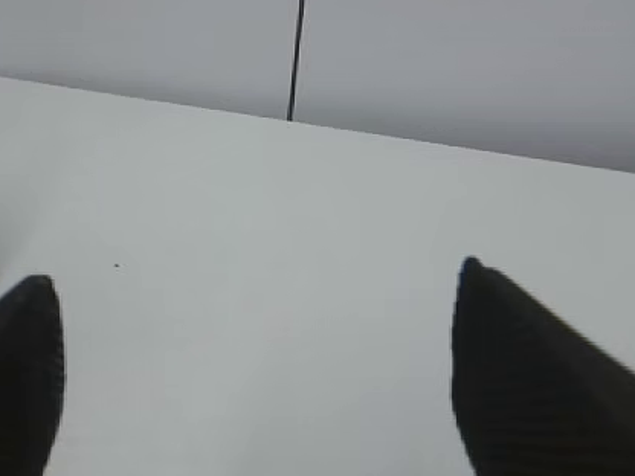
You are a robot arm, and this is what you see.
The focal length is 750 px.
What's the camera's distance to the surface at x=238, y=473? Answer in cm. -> Around 35.1 cm.
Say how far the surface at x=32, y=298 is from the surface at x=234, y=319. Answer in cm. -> The distance is about 32.4 cm.
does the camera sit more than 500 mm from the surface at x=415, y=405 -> No.
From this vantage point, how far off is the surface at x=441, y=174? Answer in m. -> It's roughly 0.580 m from the lens.
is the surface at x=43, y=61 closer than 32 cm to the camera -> No.
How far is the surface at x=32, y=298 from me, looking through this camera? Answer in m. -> 0.107 m, roughly.
